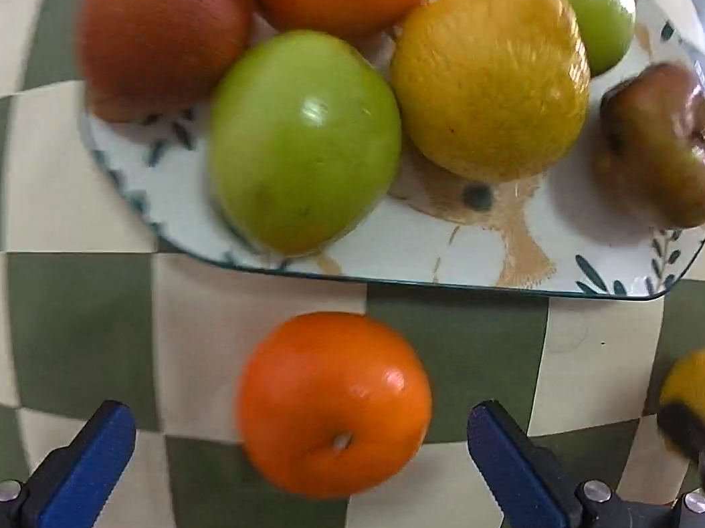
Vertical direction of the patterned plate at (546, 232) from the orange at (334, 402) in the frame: up
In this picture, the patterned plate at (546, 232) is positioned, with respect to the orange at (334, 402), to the right.
